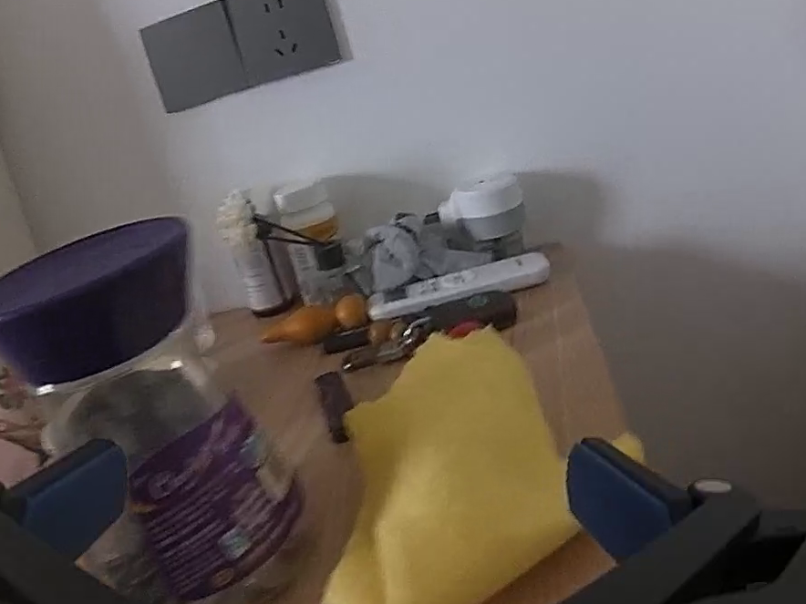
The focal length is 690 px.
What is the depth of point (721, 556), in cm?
6.7
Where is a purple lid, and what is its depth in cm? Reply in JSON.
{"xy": [96, 301], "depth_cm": 23.4}
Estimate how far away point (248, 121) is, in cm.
60.5
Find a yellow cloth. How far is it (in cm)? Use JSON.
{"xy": [465, 502], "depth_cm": 25.9}
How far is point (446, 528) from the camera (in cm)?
24.9
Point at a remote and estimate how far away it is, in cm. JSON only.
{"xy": [521, 272], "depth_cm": 51.9}
